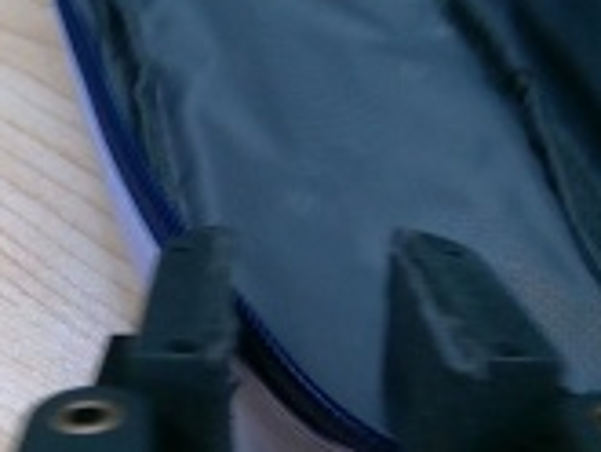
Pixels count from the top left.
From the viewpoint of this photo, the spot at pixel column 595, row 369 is 15.2cm away.
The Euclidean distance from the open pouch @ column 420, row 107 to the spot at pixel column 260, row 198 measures 5.2cm.
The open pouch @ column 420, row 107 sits 20.0cm from the camera.
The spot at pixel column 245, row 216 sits 16.9cm from the camera.
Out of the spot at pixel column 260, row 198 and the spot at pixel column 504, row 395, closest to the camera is the spot at pixel column 504, row 395.
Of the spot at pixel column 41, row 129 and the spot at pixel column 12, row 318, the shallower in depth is the spot at pixel column 12, row 318.
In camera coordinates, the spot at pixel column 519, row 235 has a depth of 17.6cm.
